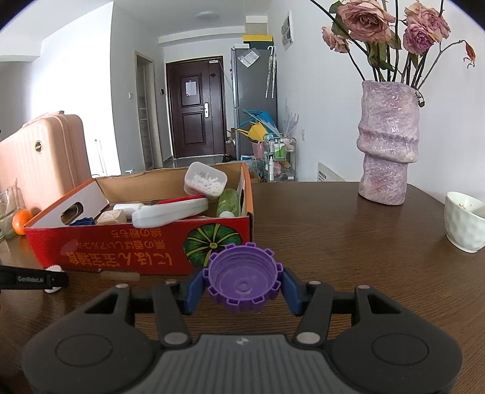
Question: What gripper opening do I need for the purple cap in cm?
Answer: 4.5 centimetres

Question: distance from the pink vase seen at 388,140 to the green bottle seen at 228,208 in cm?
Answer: 30.8 centimetres

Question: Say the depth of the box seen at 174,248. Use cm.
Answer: 21.8 centimetres

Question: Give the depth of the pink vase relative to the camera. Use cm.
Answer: 32.6 centimetres

